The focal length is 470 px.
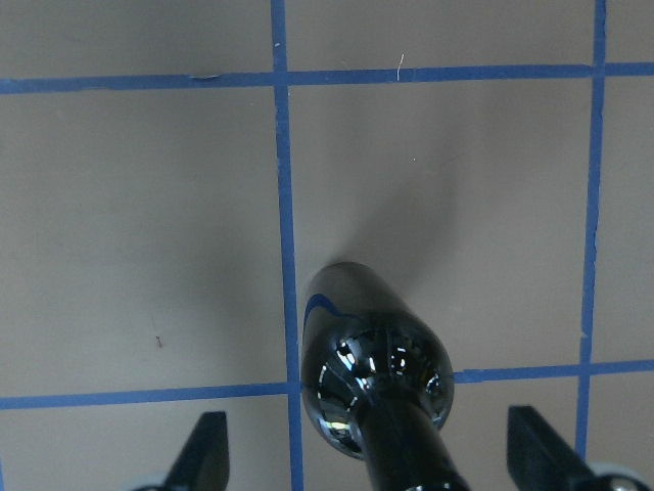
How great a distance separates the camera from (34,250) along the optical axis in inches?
13.92

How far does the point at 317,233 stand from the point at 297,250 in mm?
20

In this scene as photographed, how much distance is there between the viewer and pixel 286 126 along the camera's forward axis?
0.35 meters

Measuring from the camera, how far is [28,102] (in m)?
0.34

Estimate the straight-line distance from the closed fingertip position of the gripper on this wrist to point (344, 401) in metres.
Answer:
0.06

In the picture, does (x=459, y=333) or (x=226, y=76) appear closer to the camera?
(x=226, y=76)

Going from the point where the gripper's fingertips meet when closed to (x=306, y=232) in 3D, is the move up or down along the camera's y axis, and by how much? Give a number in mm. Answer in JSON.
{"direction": "up", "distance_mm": 67}

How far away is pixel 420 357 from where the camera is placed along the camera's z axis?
220mm

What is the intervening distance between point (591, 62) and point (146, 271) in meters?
0.37

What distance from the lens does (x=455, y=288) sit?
37.6 cm

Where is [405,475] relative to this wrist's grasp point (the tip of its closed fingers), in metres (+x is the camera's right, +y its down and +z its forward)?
(0.014, 0.019, 0.001)

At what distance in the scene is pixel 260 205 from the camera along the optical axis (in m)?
0.36

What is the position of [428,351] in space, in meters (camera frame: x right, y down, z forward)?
(0.045, 0.052, 0.224)

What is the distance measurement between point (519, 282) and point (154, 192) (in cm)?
29.2

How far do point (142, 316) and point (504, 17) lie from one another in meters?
0.35

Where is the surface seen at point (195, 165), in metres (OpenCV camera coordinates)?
(-0.102, -0.057, 0.351)

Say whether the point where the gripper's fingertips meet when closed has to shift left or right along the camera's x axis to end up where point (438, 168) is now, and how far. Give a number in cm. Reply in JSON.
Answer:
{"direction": "right", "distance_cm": 7.0}

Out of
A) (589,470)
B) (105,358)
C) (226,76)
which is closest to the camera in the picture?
(589,470)

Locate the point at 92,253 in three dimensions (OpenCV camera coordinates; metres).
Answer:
(-0.182, 0.008, 0.356)

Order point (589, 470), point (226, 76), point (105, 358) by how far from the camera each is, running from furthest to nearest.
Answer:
1. point (105, 358)
2. point (226, 76)
3. point (589, 470)

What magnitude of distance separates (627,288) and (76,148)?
17.45 inches

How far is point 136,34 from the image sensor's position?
33.7 cm

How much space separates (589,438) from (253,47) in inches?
16.43

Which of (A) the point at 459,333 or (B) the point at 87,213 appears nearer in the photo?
(B) the point at 87,213

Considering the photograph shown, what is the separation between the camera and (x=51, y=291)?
1.176 feet

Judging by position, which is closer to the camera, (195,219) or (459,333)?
(195,219)

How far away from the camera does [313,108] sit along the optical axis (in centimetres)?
35.1
